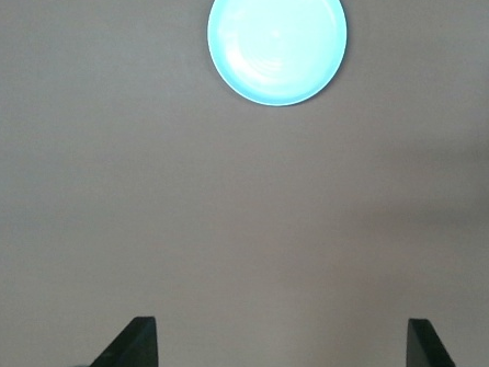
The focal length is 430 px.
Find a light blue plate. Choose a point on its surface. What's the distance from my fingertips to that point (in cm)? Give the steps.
Where the fingertips would meet: at (281, 342), depth ≈ 16.4 cm
Light blue plate: at (276, 26), depth ≈ 57.3 cm
Forward = object depth - fingertip depth = 57.3 - 16.4 = 40.9 cm
Right of the fingertips ≈ -3.2 cm
Down from the fingertips ≈ -27.2 cm
Distance = √(forward² + right² + down²) = √(40.9² + (-3.2)² + (-27.2)²) = 49.2 cm
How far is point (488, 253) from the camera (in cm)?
62.9
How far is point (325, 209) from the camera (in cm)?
62.6
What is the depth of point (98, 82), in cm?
60.4
